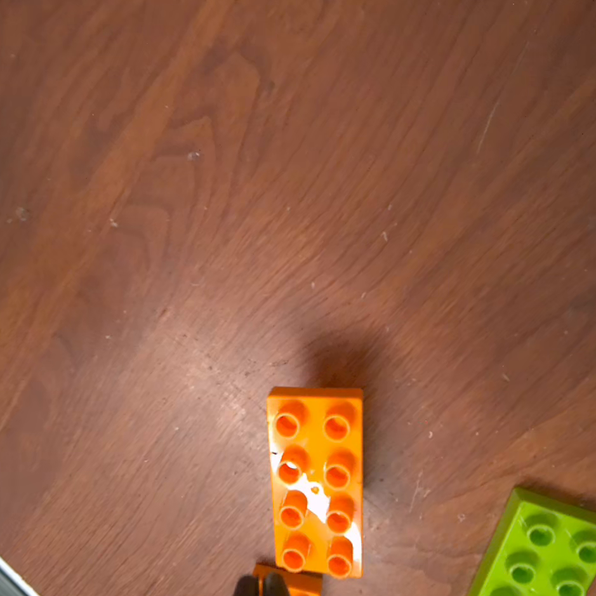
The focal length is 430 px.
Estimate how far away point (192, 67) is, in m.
0.158
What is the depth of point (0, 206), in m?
0.192
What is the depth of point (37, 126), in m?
0.179
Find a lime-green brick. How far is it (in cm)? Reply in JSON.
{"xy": [549, 544], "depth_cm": 14.9}
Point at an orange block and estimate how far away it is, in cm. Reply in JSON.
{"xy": [313, 417], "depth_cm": 14.3}
